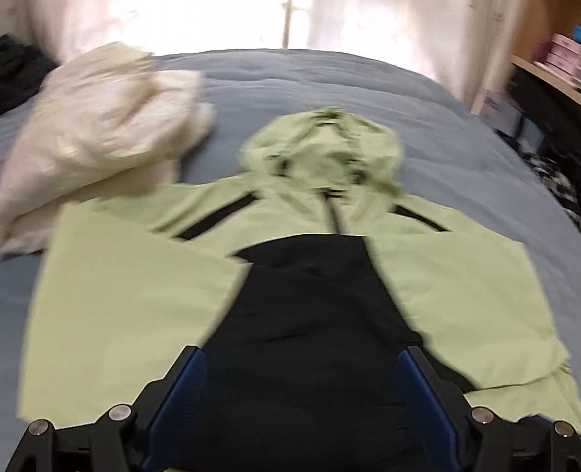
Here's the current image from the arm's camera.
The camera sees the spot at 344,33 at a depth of 1.01 metres.
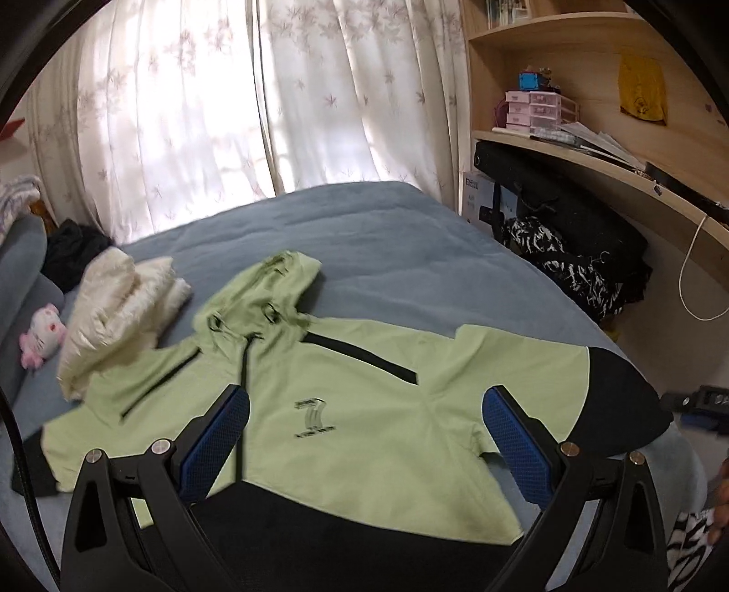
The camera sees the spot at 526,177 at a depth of 0.74 metres.
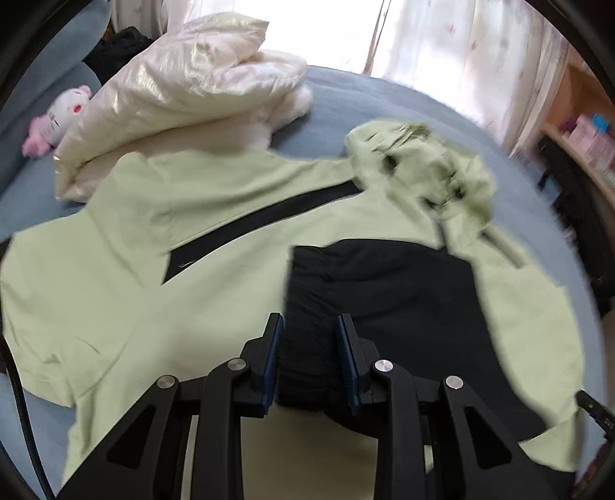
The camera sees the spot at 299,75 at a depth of 0.24 metres.
